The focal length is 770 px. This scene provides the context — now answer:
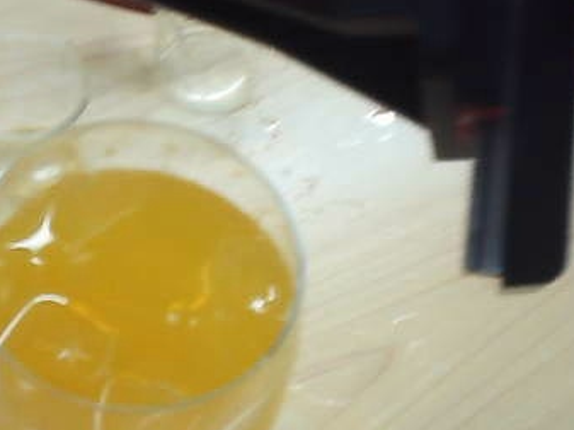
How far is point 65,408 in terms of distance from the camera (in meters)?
0.13

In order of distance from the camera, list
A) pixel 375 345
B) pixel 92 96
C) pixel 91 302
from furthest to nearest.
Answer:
pixel 92 96 > pixel 375 345 > pixel 91 302

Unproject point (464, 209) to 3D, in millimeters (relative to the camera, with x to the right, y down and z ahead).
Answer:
(95, -3, 426)

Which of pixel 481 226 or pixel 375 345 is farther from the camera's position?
pixel 375 345

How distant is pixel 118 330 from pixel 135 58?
0.31 meters

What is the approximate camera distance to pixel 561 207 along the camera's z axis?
5.29 inches

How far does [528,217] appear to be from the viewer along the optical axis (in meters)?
0.13

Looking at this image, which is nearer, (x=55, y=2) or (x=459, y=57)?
(x=459, y=57)

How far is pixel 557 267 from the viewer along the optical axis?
13.3 cm

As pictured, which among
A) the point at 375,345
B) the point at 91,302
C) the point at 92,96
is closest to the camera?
the point at 91,302

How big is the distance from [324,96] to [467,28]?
1.034ft

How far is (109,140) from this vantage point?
0.17 m

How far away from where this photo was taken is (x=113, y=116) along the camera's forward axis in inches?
16.28

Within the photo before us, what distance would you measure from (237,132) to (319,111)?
0.05m

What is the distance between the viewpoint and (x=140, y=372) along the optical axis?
0.15m

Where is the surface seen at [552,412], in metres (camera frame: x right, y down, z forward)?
(0.125, 0.093, 0.371)

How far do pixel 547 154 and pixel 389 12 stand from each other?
36mm

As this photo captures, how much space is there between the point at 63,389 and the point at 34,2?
0.37m

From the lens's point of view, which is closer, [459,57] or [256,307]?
[459,57]

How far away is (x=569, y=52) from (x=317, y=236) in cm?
26.4

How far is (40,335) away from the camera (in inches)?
5.78

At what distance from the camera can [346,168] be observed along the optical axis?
0.43m

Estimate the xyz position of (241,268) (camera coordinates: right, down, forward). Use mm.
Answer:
(-10, 11, 164)
